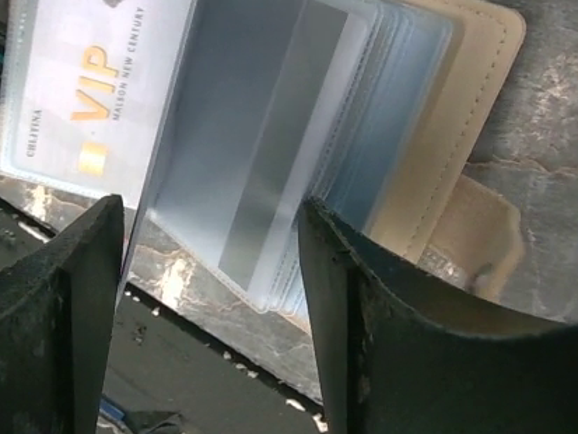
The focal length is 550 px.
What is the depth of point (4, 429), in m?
0.067
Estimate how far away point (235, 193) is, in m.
0.152
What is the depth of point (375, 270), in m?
0.093
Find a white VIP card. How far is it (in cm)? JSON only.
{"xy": [98, 51], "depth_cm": 17.5}
